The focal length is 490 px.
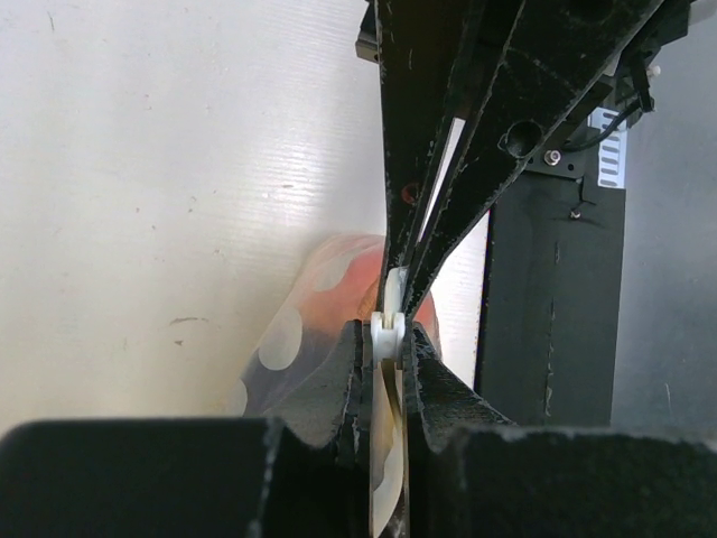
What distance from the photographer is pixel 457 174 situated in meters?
0.12

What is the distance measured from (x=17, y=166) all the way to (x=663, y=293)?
54.3cm

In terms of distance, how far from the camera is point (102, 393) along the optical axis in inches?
13.94

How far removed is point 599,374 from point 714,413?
13.6cm

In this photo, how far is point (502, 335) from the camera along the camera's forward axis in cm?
41.0

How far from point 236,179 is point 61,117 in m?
0.13

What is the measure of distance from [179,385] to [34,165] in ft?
0.61

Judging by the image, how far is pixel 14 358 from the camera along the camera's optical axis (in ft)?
1.14

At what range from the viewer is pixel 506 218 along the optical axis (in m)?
0.42

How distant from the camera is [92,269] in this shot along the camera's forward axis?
35.8 centimetres

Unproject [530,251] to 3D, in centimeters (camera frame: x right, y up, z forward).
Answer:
(15.2, 1.5, 41.9)

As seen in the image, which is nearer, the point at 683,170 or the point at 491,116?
the point at 491,116

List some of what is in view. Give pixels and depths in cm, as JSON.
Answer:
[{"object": "zipper", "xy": [394, 293], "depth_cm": 14.2}]

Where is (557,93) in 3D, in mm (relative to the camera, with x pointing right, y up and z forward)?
(41, 37, 98)

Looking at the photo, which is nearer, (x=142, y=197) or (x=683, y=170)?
(x=142, y=197)

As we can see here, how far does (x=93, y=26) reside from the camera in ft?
1.21

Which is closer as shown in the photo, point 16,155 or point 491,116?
point 491,116

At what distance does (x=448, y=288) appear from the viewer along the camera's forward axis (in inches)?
15.96
